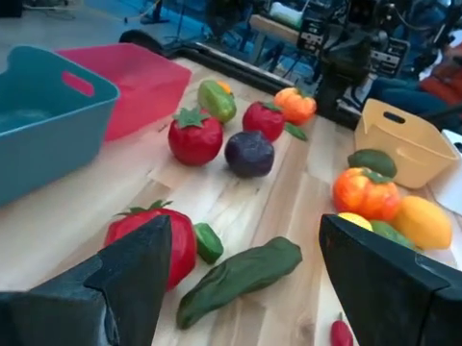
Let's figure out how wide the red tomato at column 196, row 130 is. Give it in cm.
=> 6 centimeters.
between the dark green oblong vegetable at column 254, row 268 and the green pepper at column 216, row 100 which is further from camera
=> The green pepper.
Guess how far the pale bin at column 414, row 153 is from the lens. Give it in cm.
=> 49 centimeters.
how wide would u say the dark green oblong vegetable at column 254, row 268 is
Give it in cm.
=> 3 centimeters.
